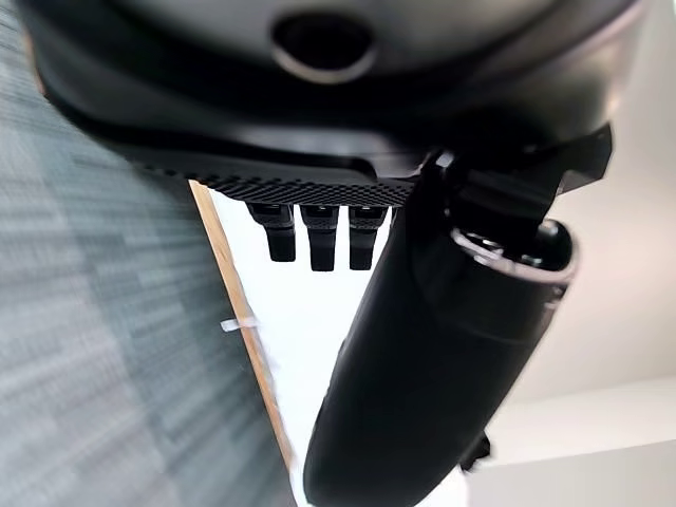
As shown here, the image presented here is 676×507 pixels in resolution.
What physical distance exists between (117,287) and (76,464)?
1.114ft

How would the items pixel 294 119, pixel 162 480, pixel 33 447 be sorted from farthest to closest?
pixel 162 480 → pixel 33 447 → pixel 294 119

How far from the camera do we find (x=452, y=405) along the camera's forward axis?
0.075m

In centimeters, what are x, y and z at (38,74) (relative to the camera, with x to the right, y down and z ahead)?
(-5.5, -3.4, 5.5)

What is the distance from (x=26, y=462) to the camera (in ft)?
1.614

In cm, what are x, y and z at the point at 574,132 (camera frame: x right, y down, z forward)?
(4.0, -2.4, 5.9)

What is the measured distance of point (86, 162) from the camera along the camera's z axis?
0.716 meters

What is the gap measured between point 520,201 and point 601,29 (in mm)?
27

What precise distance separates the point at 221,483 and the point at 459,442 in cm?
98.6

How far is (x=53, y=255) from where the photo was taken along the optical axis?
60.9cm

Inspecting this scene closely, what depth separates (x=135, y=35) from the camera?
0.048 metres

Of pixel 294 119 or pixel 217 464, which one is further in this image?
pixel 217 464

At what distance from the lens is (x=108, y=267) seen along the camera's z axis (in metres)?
0.704

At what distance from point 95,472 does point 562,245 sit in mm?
820

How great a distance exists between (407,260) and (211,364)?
97.1cm

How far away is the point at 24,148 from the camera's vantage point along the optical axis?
0.604 m

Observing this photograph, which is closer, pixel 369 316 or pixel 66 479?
pixel 369 316

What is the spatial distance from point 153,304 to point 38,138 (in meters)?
0.405

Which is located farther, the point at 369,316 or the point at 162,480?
the point at 162,480

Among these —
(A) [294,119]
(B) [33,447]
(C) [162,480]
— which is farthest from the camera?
(C) [162,480]

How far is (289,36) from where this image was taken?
0.047m

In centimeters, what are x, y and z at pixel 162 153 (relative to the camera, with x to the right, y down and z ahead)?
(-4.0, -2.3, 6.7)

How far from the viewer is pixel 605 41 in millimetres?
46
